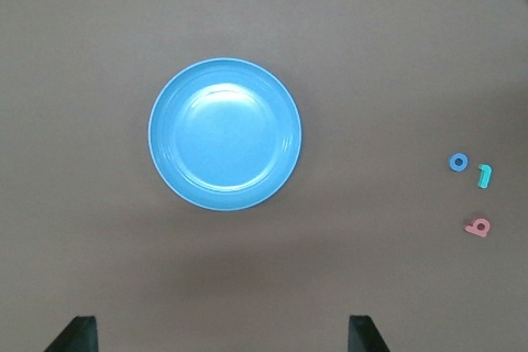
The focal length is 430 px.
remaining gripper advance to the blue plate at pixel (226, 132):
16.3 inches
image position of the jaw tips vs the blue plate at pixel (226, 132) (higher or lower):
lower
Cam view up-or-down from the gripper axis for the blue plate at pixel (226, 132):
up
